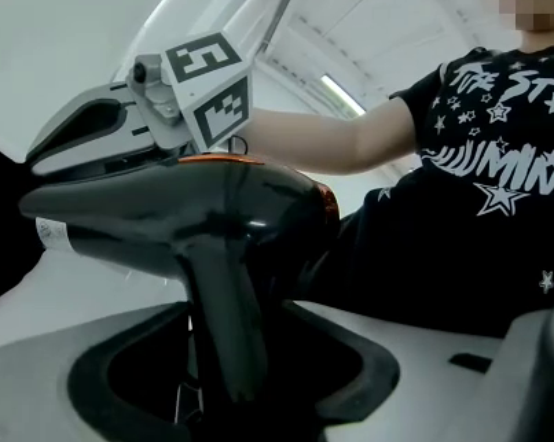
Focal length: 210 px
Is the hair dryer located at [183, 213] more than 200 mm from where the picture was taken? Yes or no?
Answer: no
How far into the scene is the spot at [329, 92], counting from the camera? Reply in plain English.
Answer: The camera's distance to the spot at [329, 92] comes out to 2885 mm.
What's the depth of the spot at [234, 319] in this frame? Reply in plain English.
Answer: The range from the camera to the spot at [234, 319] is 95 mm.
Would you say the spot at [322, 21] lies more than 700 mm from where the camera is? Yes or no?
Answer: yes
